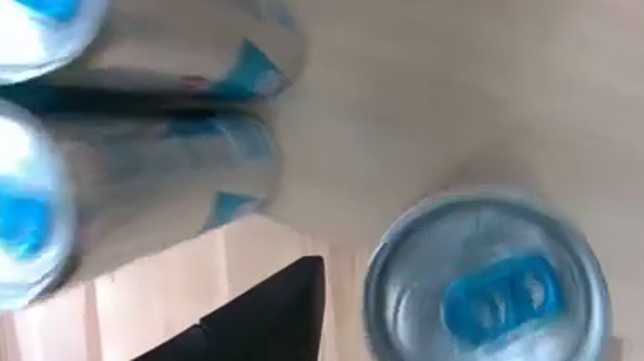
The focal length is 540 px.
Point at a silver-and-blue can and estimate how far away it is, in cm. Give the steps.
Location: (488, 315)
Edge pixels: (363, 308), (608, 308)
Size in the image = 608 - 363 = 245 px
Actual size ≈ 5.4 cm
Distance = focal length * actual size / size in the image = 540 * 5.4 / 245 = 11.9 cm
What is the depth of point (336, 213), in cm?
25.9
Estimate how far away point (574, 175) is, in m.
0.239
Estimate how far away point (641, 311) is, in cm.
24.0
